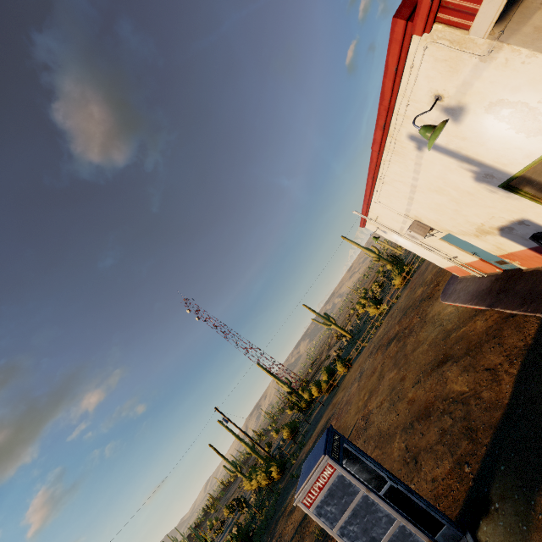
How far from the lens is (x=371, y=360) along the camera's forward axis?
18875 mm

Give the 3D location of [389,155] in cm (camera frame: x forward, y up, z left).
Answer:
(624, 266, -272)

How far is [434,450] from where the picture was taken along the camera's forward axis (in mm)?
6742

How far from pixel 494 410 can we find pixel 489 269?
5549 millimetres

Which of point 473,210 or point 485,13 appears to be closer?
point 485,13

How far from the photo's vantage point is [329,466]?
14.3 ft

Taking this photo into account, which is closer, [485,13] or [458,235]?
[485,13]

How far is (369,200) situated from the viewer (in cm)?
955

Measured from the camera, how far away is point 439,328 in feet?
36.6

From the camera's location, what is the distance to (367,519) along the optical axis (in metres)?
4.15

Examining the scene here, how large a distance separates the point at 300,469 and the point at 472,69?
23354 millimetres

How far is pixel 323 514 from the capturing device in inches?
171

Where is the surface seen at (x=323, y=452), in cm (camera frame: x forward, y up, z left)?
(449, -301, -86)

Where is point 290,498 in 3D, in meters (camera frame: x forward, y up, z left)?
(16.91, -14.19, -1.24)

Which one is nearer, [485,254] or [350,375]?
[485,254]

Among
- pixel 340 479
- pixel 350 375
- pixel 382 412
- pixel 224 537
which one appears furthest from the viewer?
pixel 224 537

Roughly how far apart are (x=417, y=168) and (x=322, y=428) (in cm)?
2131

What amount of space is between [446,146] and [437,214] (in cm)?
330

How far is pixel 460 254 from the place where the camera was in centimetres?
967

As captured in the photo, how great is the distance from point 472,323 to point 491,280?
1.76 m

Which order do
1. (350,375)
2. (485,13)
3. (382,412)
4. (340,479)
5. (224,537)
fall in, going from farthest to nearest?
(224,537), (350,375), (382,412), (340,479), (485,13)

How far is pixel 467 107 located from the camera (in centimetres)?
389

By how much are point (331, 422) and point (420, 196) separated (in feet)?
58.3
